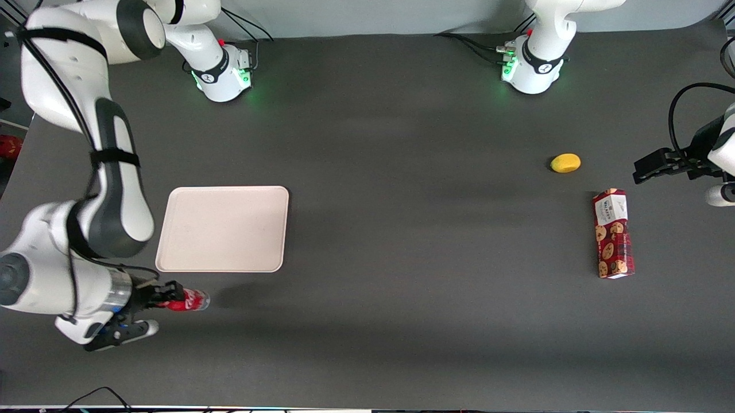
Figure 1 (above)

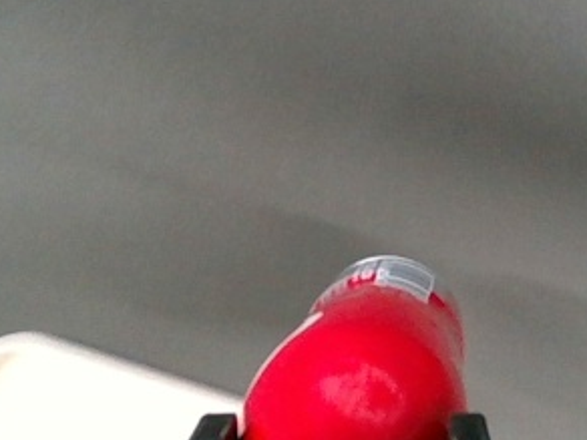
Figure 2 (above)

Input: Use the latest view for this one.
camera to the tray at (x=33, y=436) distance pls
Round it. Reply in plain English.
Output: The tray at (x=33, y=436) lies at roughly 16 in from the camera.
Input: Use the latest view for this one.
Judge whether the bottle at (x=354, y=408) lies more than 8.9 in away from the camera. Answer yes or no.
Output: no
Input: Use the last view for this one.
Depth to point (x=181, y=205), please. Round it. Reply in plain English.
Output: The distance from the camera to point (x=181, y=205) is 15 in.
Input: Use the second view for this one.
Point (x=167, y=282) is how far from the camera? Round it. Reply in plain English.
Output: The camera sees point (x=167, y=282) at a depth of 15 in.
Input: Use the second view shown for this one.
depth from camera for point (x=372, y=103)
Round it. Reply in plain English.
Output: Measured from the camera, point (x=372, y=103) is 14 in away.
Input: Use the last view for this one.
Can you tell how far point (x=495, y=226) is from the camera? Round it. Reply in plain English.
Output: The image puts point (x=495, y=226) at a depth of 14 in.
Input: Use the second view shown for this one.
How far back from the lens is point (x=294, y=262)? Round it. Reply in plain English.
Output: The depth at point (x=294, y=262) is 15 in.
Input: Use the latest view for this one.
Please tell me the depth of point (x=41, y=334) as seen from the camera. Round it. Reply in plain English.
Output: The camera is separated from point (x=41, y=334) by 16 in.
